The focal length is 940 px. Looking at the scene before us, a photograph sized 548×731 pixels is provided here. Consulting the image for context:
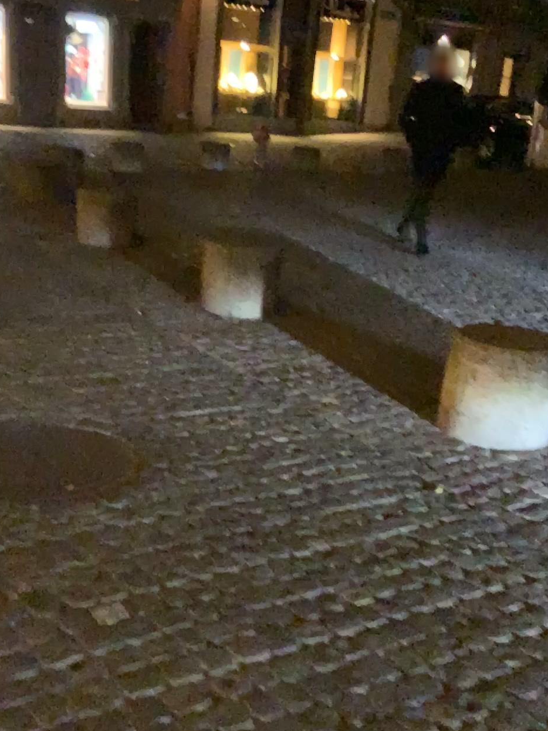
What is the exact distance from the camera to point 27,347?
15.3 feet

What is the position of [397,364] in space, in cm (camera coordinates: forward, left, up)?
(491, -64, 0)

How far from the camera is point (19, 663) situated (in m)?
2.20

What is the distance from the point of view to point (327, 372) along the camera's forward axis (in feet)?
15.8

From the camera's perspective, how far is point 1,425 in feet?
11.9

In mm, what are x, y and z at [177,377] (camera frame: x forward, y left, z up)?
(4444, 458, -58)

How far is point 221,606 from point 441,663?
0.60 m

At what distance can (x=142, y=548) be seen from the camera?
2.80 metres

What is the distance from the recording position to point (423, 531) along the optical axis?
123 inches

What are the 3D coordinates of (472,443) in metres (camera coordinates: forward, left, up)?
(3.94, -0.83, -0.33)

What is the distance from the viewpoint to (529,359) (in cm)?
387

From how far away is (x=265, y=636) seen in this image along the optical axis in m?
2.41

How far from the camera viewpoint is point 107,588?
8.41ft

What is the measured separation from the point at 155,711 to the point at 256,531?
97 cm
